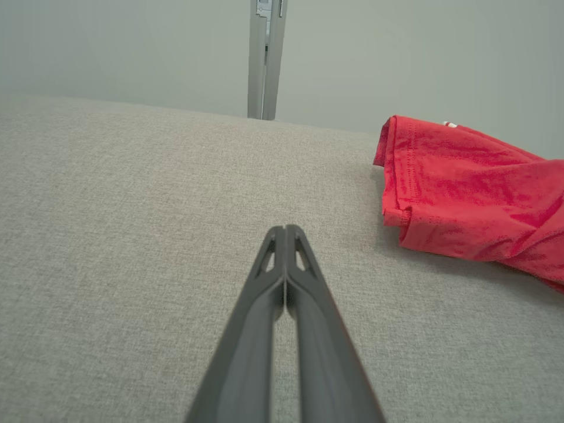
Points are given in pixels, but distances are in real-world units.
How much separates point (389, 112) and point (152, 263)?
0.712 m

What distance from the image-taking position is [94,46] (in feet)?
2.128

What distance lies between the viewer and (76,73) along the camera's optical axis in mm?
683

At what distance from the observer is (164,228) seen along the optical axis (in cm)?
21.9

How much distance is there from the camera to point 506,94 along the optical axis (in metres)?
0.703

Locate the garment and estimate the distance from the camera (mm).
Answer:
(492, 200), 230 mm

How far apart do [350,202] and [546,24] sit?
73.4 cm

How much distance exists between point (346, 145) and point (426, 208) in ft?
0.637

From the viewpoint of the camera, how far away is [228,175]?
28.3cm

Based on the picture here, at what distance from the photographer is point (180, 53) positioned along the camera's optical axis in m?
0.657

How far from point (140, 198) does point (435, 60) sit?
71.9 cm

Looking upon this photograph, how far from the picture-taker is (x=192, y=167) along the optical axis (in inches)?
11.29

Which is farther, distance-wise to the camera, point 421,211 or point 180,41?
point 180,41

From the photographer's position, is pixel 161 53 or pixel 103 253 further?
pixel 161 53

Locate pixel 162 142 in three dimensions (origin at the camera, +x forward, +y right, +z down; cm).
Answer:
(32.0, -13.4, -7.8)

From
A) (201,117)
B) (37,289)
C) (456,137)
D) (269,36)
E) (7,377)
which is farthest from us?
(269,36)

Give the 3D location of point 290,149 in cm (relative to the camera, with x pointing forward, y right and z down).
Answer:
(34.7, 1.0, -7.4)

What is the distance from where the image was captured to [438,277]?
0.220 meters
